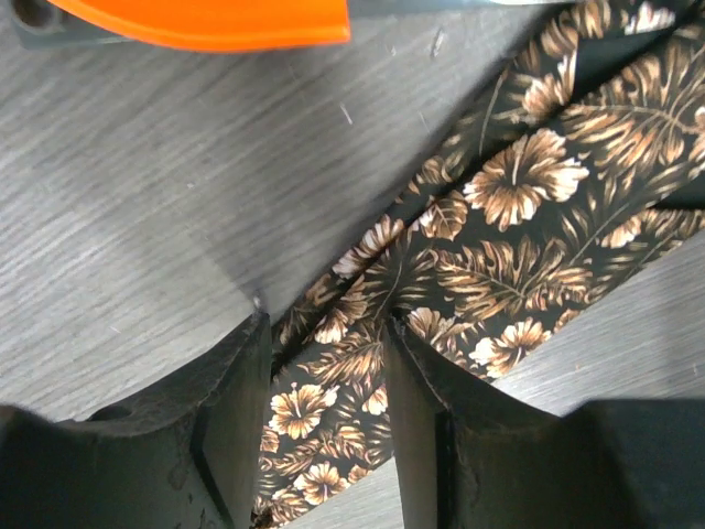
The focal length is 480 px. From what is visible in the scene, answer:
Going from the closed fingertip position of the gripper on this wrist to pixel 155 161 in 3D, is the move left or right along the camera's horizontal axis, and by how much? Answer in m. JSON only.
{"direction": "left", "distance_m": 0.040}

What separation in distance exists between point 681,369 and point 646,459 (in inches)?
7.00

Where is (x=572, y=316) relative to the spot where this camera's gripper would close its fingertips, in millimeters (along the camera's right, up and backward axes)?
(76, 4, -1)

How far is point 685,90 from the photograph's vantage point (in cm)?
10.7

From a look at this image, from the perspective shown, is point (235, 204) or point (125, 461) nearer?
point (125, 461)

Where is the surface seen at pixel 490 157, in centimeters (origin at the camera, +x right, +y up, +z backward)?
(3.4, 2.6, -11.8)

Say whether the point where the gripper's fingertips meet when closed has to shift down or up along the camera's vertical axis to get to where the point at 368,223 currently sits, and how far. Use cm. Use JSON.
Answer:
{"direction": "up", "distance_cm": 3.1}

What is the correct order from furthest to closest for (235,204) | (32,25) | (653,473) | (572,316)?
(572,316), (235,204), (32,25), (653,473)

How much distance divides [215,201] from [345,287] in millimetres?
43

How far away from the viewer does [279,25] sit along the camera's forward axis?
89mm

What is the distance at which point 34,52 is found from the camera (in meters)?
0.10

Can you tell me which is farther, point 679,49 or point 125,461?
point 679,49

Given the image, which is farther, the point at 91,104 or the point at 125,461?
the point at 91,104

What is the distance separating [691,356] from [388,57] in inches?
6.05

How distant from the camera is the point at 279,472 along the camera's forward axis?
176mm

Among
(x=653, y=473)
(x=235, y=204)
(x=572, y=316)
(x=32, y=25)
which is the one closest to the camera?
(x=653, y=473)

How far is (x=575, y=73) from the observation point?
0.351 ft

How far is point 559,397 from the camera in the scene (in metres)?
0.18

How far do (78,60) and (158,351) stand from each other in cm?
9.0

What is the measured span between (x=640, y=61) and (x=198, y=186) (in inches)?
4.15

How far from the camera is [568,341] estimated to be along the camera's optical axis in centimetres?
16.4

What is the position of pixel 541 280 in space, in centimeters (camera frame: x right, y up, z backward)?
(5.3, -0.5, -13.7)

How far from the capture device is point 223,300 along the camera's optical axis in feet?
0.47

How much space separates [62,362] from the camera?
15.4 centimetres

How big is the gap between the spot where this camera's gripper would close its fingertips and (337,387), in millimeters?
24

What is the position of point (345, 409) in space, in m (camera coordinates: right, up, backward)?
(-0.003, -0.051, -0.167)

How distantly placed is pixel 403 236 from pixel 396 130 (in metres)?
0.03
